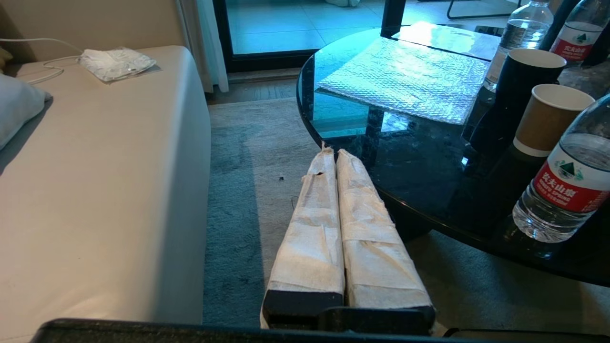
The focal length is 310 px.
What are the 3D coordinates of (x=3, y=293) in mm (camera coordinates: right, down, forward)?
(-329, 126, 333)

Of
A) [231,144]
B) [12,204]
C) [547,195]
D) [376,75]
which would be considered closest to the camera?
[547,195]

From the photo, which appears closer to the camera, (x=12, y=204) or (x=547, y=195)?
(x=547, y=195)

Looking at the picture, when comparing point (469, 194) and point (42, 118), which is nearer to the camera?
point (469, 194)

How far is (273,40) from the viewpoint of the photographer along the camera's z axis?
179.1 centimetres

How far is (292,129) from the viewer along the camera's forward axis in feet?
4.362

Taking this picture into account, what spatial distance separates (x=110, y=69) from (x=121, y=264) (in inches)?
19.53

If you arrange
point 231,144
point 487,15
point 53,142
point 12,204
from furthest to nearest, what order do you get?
point 487,15 → point 231,144 → point 53,142 → point 12,204

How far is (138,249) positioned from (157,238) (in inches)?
1.07

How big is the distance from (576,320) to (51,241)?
3.487 ft

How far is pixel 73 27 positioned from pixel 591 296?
1481 millimetres

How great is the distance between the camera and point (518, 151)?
506 millimetres

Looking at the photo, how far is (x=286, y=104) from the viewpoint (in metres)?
1.487

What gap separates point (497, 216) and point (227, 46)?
1.623 meters

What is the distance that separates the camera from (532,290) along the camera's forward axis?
78.7cm

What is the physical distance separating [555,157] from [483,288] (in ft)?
1.962

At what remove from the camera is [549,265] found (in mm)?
354

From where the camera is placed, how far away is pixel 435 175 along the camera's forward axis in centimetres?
46.3

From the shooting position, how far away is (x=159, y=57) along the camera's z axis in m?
0.778

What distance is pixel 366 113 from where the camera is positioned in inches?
23.38

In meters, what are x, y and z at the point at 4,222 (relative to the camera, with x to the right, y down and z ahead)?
(-0.391, 0.058, 0.396)

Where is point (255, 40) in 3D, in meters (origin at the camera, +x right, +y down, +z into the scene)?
(-0.293, -0.792, 1.777)

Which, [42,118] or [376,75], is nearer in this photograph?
[42,118]
